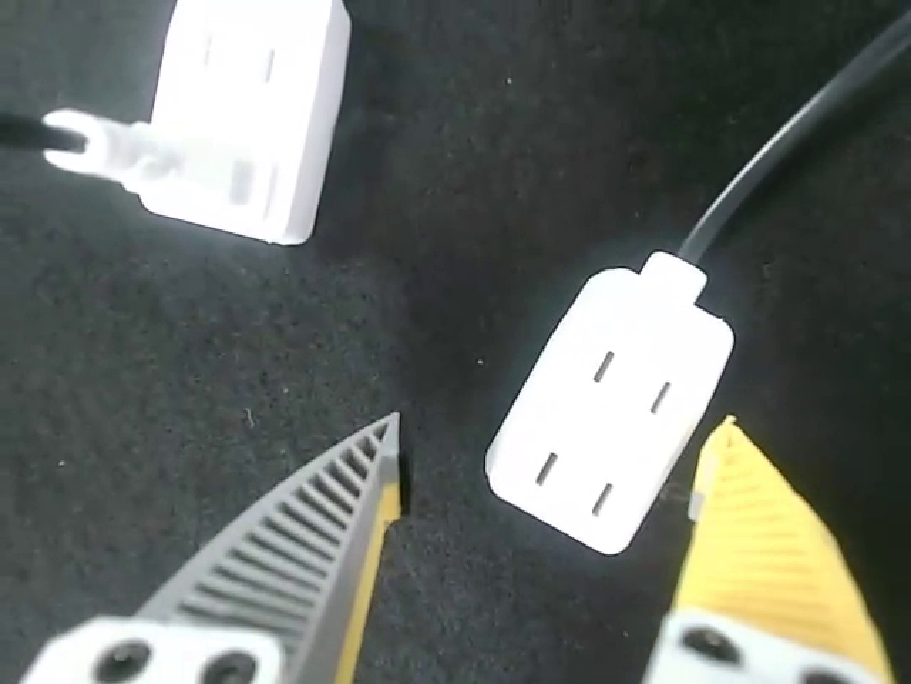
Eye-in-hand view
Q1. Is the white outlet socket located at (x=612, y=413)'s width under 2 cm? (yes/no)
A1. No.

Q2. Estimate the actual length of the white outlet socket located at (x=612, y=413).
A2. It measures roughly 5.5 cm.

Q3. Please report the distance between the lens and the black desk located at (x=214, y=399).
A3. About 14.6 cm from the camera.

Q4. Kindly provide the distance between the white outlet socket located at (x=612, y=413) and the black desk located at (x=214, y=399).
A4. Approximately 8.7 cm.

